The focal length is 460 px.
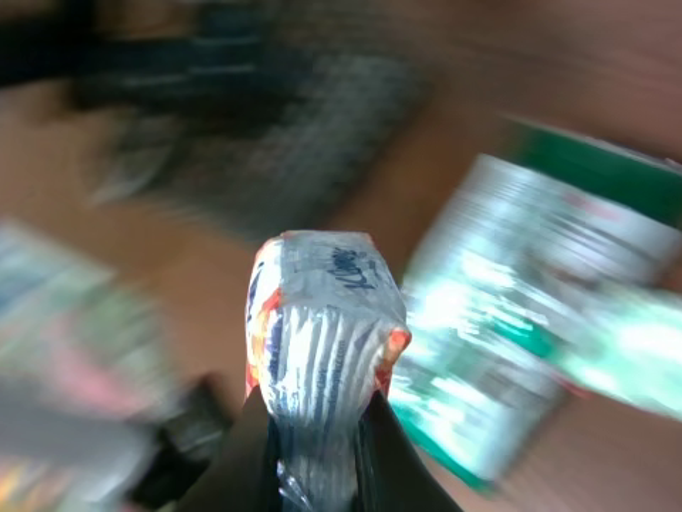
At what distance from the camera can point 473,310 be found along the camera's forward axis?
15.68 inches

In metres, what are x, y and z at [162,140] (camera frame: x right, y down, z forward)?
(-0.195, -0.126, 0.489)

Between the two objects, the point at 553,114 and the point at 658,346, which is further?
the point at 553,114

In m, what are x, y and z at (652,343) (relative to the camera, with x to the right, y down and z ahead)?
(0.221, 0.062, 0.343)

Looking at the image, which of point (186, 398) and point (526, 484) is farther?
point (186, 398)

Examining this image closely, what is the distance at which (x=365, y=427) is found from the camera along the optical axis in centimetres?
7.4

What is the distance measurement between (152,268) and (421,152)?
635mm

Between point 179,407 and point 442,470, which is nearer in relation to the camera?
point 442,470

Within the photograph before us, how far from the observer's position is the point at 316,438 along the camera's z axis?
0.248 ft

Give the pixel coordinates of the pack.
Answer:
[323, 320]

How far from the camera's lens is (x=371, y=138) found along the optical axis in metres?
0.646

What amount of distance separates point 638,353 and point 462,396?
0.428ft

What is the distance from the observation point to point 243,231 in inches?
23.86

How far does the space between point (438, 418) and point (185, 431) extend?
407mm

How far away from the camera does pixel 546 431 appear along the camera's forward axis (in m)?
0.380

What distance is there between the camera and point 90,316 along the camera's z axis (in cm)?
94.2

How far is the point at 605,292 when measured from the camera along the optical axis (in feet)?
1.182

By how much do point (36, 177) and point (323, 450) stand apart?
910 mm
